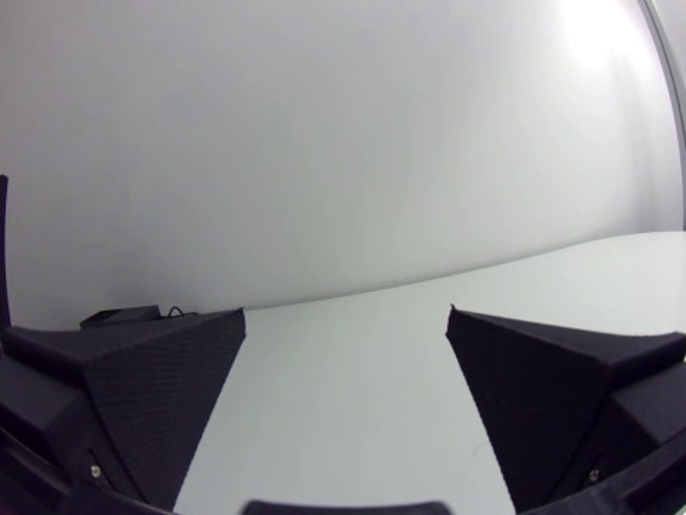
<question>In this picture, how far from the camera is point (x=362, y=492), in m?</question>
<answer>0.237 m.</answer>
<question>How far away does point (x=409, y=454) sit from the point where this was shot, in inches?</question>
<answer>10.9 in.</answer>
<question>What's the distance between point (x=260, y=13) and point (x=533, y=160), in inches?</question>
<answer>32.6 in.</answer>
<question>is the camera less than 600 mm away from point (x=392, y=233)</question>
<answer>No.</answer>
